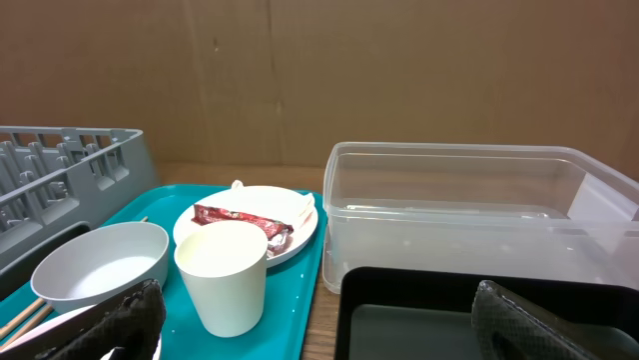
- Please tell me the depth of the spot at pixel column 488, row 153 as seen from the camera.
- approx. 425 mm
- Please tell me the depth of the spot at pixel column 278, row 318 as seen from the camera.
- approx. 310 mm
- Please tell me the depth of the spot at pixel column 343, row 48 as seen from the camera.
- approx. 535 mm
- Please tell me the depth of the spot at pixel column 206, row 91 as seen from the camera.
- approx. 605 mm
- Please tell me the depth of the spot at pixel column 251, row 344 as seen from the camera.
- approx. 284 mm
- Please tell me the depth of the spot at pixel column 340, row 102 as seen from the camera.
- approx. 577 mm
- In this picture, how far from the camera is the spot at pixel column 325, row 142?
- approx. 615 mm
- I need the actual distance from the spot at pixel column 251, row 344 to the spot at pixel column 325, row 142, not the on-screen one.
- approx. 402 mm
